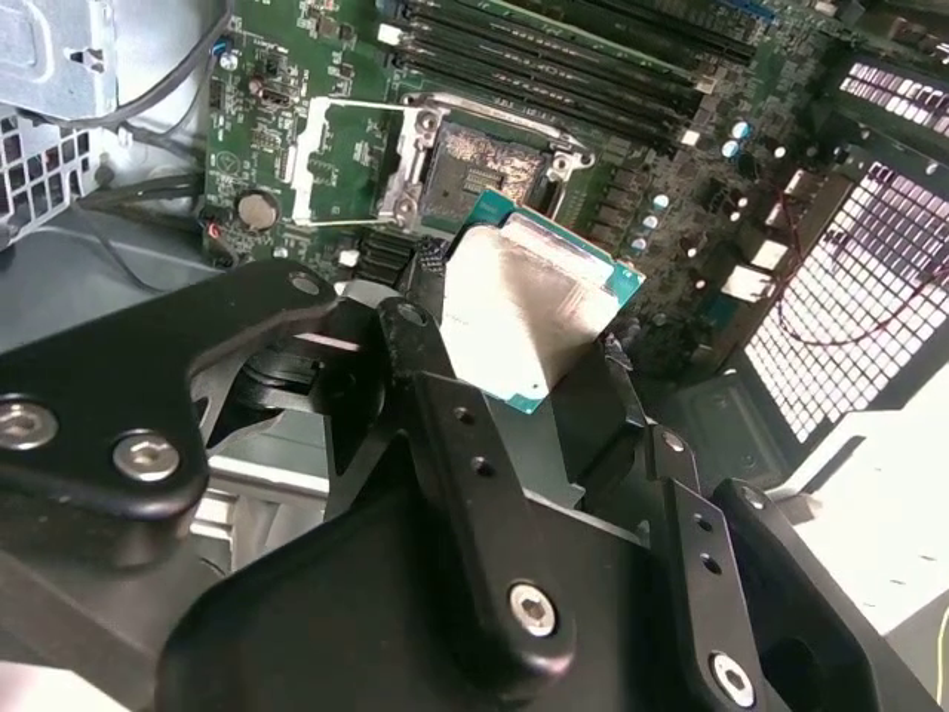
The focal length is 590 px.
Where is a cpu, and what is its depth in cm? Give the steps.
Pixel: (527, 303)
Opposite edges: (445, 264), (584, 345)
Size in pixels = sqrt((584 - 445)^2 + (345 - 264)^2) = 161 px
Physical size: about 4.0 cm
Distance = focal length * physical size / size in pixels = 590 * 4.0 / 161 = 14.7 cm
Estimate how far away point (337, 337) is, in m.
0.105
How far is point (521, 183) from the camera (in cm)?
30.8
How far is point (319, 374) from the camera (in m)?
0.105
